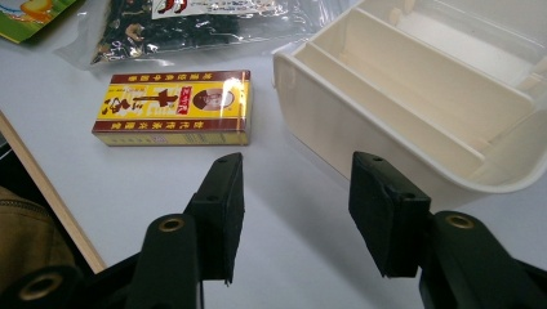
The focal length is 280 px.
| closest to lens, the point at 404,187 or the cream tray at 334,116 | The point at 404,187. |
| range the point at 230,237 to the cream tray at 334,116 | 0.092 meters. |
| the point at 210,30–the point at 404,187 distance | 0.246 meters. |
